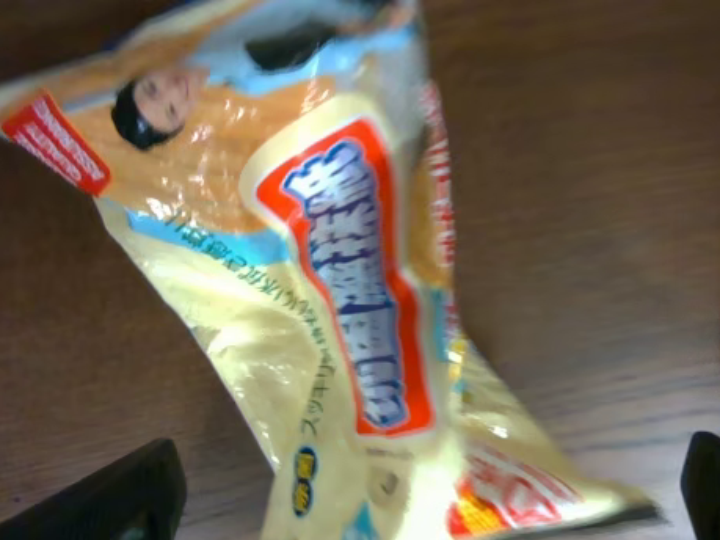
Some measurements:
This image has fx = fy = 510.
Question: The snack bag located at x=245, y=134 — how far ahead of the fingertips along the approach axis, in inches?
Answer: To be level with the snack bag located at x=245, y=134, the gripper must still advance 3 inches.

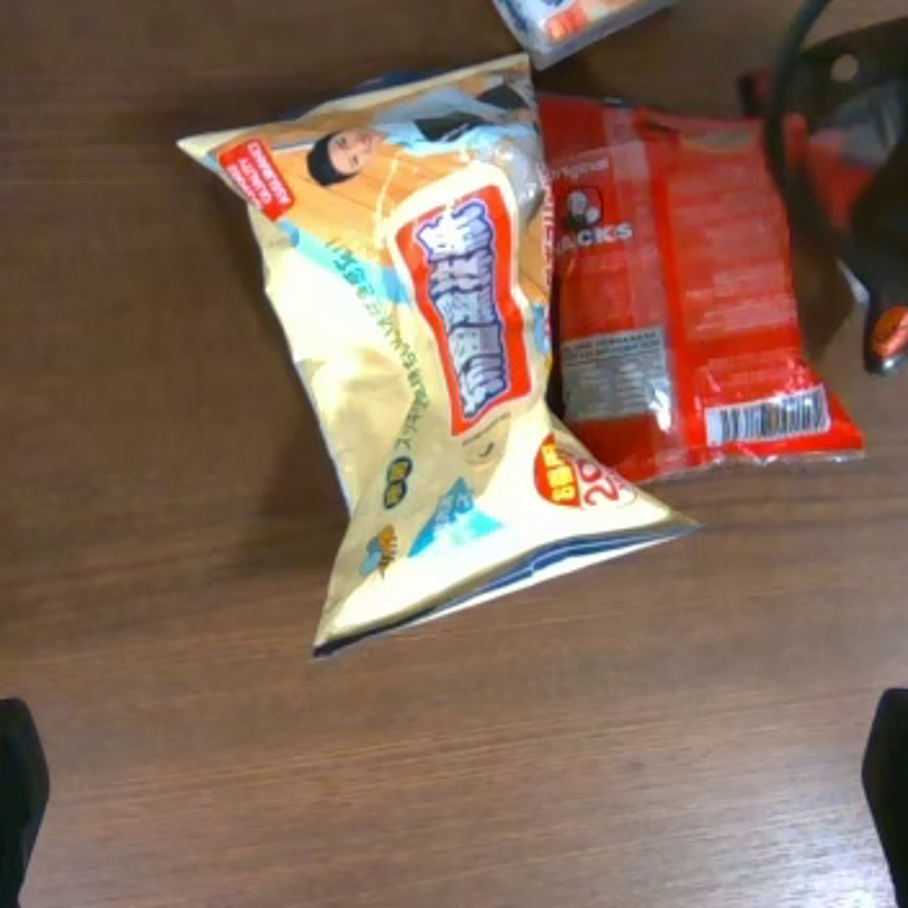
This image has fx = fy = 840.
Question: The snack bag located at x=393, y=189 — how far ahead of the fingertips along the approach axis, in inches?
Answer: To be level with the snack bag located at x=393, y=189, the gripper must still advance 9 inches.

